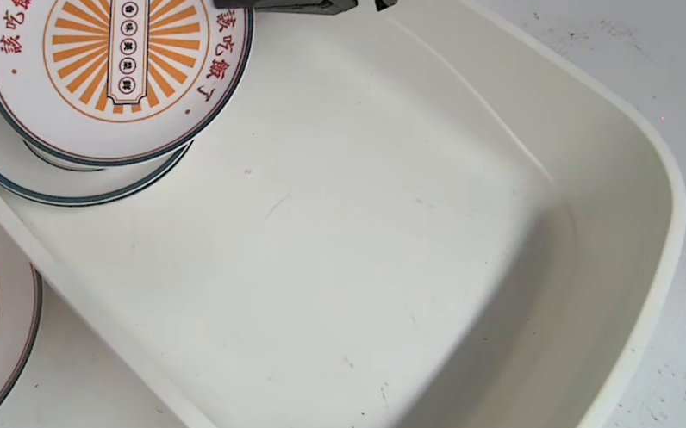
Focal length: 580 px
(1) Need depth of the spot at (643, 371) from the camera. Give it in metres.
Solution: ~0.434 m
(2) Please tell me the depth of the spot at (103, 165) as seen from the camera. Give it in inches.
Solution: ~14.2 in
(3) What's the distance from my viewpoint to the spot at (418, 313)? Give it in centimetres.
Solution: ~41.0 cm
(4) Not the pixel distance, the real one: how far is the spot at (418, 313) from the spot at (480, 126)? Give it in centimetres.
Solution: ~14.8 cm
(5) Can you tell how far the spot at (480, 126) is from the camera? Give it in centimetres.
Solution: ~47.3 cm
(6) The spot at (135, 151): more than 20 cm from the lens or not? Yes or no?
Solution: yes
